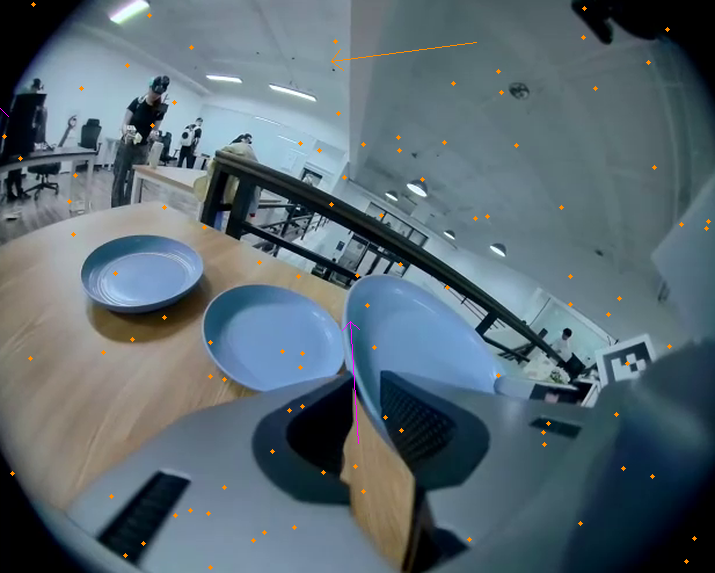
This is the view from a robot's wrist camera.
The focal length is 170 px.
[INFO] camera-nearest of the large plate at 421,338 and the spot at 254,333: The large plate at 421,338
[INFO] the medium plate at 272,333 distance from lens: 11.7 inches
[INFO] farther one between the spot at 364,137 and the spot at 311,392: The spot at 364,137
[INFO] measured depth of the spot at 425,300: 9.3 inches
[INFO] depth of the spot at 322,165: 164.5 inches
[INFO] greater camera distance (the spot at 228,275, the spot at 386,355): The spot at 228,275
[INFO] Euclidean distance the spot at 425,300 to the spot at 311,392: 7.9 inches
